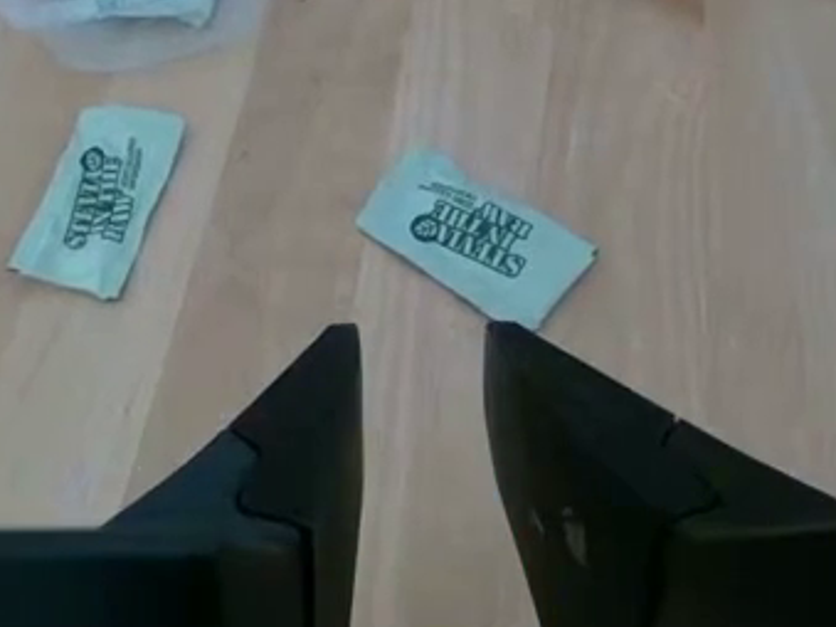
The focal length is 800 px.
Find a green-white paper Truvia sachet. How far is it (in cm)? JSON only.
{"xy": [487, 245], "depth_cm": 22.0}
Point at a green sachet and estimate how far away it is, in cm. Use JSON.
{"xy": [75, 253], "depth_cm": 23.0}
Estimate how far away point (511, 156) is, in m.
0.23
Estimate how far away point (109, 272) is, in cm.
22.7
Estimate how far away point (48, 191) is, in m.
0.24
